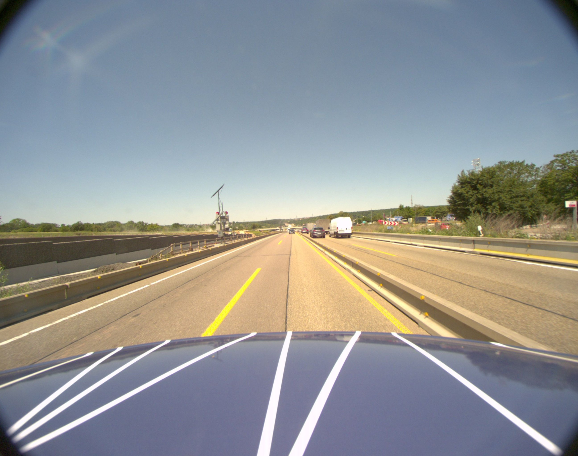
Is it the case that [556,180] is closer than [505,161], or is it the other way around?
[556,180]

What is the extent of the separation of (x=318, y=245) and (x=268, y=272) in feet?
25.1

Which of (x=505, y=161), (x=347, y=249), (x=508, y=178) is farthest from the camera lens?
(x=505, y=161)

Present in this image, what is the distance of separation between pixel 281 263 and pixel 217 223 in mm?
13594

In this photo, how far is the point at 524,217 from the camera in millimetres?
28980

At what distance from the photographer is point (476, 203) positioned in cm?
2820

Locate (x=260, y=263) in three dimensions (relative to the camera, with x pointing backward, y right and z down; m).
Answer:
(-9.89, -1.46, 1.60)

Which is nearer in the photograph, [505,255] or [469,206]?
[505,255]

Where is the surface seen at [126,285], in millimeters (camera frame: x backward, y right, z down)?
(-6449, -5199, 1767)

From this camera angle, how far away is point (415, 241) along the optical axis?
14.8 m

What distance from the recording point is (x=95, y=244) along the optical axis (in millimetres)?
37087

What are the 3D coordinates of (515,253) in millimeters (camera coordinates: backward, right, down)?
(-8107, 9010, 910)

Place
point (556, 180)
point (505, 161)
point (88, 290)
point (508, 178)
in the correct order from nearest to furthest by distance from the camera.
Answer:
point (88, 290) → point (508, 178) → point (556, 180) → point (505, 161)

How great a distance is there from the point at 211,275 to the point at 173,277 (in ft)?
5.02

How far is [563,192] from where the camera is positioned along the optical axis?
43.1 metres

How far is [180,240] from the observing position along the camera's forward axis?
63.8 metres

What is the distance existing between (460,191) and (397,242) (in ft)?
65.7

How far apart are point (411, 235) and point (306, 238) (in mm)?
13271

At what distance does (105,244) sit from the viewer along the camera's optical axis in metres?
38.9

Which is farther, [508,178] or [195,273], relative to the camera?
[508,178]

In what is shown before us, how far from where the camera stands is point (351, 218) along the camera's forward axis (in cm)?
2543

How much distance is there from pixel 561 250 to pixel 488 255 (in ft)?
8.21

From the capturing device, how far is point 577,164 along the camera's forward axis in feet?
121
